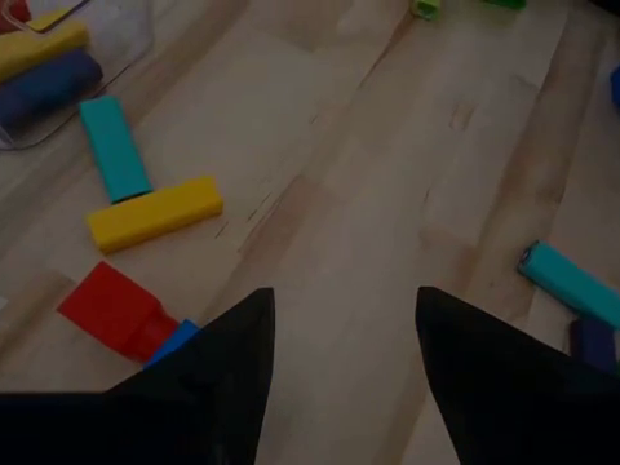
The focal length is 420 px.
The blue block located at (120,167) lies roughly 8in from the fingertips.
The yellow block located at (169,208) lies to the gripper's left.
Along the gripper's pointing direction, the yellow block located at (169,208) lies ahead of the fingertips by 6in.
